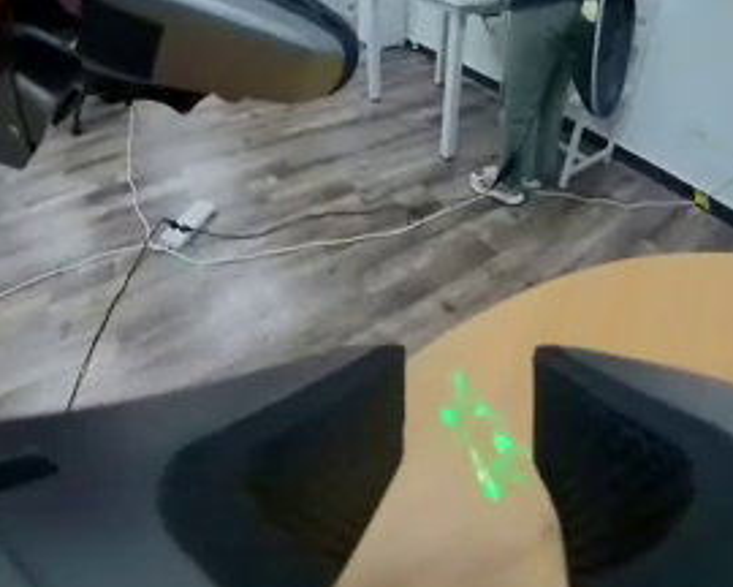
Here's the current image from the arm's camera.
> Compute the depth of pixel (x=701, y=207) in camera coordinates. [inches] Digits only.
58.3
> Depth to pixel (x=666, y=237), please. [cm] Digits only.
140.5
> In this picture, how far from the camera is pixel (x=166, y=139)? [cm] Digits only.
203.2
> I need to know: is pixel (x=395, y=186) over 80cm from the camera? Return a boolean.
true
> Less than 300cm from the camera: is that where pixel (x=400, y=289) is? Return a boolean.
true
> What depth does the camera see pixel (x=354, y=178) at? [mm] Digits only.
1767
